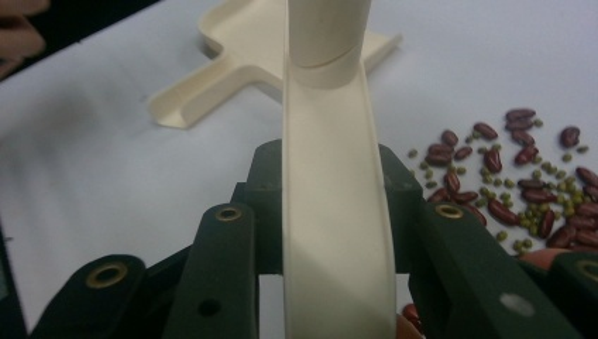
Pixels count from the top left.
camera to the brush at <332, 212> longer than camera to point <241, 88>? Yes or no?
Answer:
No
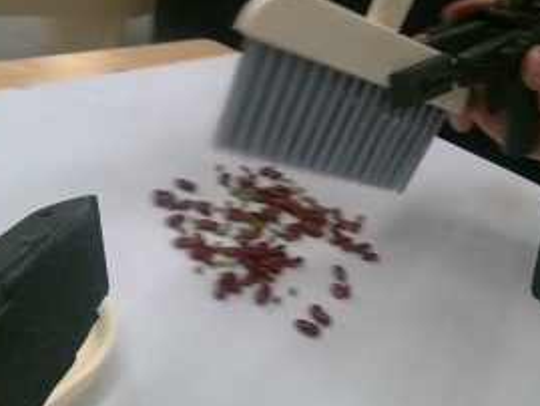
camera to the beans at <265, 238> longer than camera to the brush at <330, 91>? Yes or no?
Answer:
Yes
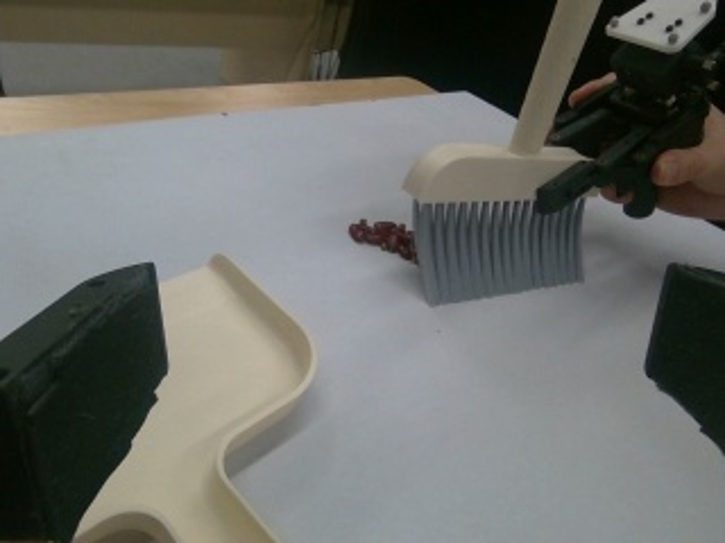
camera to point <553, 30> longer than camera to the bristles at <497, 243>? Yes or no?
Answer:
No
